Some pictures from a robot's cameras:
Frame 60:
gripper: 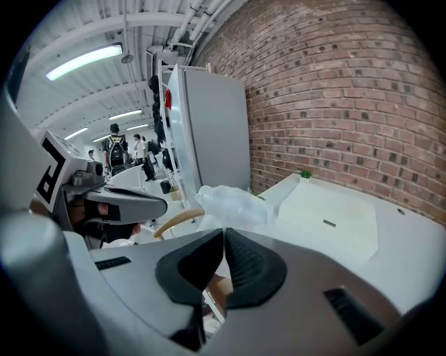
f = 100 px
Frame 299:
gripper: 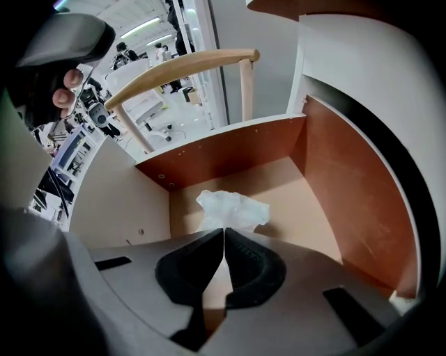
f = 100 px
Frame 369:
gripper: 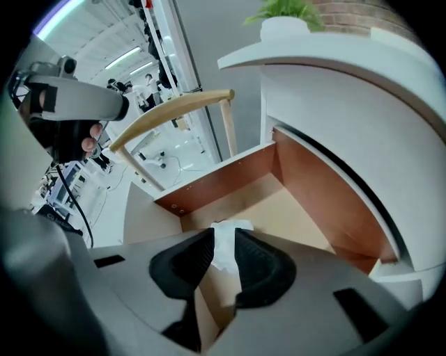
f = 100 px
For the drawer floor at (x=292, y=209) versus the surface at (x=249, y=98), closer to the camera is the drawer floor at (x=292, y=209).
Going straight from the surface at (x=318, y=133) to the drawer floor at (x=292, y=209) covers seven inches.
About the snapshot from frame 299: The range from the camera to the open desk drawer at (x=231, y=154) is six inches.
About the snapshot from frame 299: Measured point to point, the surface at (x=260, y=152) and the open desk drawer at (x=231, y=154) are two inches apart.
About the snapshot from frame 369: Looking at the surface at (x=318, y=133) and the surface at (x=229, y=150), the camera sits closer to the surface at (x=318, y=133).
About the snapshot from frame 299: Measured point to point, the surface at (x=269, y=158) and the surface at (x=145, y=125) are fifty-nine inches apart.
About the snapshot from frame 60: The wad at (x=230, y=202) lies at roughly five inches from the camera.
